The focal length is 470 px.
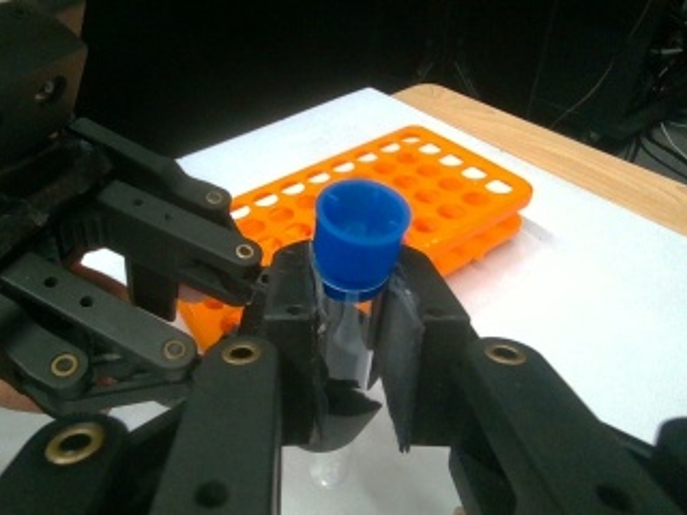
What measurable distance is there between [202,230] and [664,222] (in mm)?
401

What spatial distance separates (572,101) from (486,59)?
0.921 ft

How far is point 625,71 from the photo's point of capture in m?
1.361

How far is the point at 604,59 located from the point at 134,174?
58.75 inches

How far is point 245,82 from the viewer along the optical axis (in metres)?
1.153

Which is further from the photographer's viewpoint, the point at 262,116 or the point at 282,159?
the point at 262,116

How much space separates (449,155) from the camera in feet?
1.195

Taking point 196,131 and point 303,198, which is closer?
point 303,198

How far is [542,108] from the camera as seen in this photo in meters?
1.469

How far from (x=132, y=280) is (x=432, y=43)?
5.132 feet

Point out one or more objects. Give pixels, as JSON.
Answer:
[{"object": "blue cap", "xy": [361, 230]}]

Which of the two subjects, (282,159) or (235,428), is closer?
(235,428)

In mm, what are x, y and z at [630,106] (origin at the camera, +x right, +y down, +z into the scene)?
(866, -461, 1498)

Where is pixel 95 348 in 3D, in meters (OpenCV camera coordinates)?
(-0.058, 0.021, 0.103)

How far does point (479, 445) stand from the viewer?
0.231ft

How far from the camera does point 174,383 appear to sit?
0.102 metres

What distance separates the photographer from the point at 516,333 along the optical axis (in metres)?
0.296

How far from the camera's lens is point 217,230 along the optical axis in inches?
5.23
